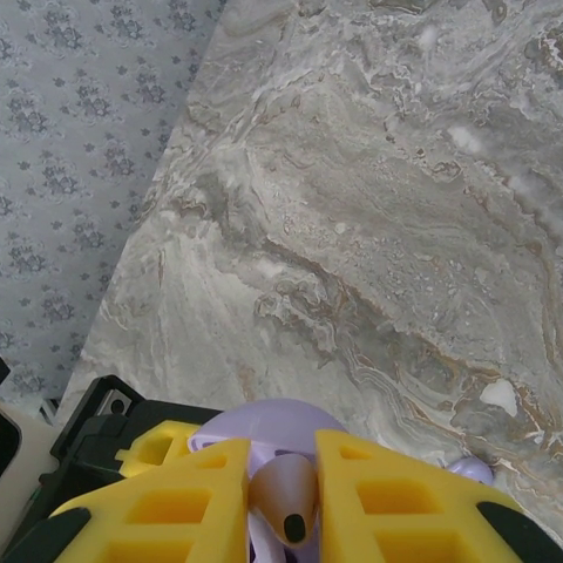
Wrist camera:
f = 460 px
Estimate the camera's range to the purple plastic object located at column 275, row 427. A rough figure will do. The purple plastic object located at column 275, row 427 sits about 11 cm away.
